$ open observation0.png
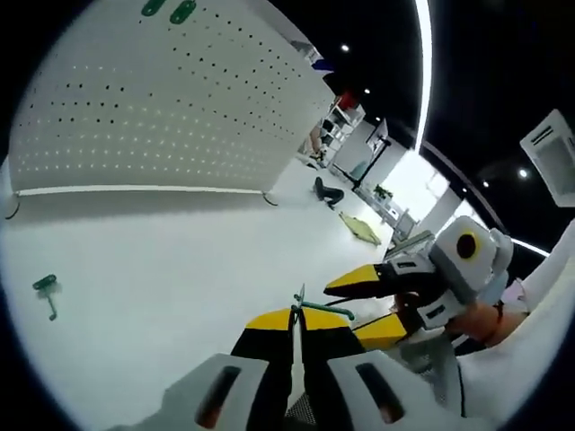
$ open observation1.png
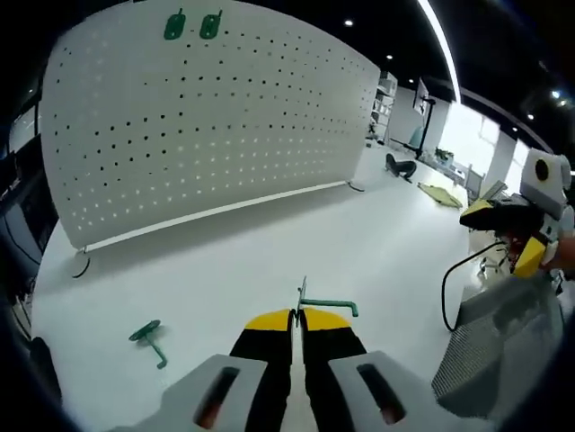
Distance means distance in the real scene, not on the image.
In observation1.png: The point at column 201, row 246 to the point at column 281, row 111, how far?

Around 258 millimetres, point to point.

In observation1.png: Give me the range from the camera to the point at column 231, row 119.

It's 251 millimetres away.

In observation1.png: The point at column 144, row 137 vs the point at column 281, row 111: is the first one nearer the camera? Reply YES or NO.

YES.

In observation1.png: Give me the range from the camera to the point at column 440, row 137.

Its depth is about 3576 millimetres.

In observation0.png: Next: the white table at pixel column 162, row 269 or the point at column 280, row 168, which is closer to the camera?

The white table at pixel column 162, row 269 is closest.

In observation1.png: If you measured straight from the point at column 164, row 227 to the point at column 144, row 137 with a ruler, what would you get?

They're about 155 millimetres apart.

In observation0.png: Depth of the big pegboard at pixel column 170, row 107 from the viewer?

218 millimetres or so.

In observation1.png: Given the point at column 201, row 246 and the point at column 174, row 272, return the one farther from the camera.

My answer is the point at column 201, row 246.

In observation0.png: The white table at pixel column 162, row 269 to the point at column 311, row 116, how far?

Around 483 millimetres, point to point.

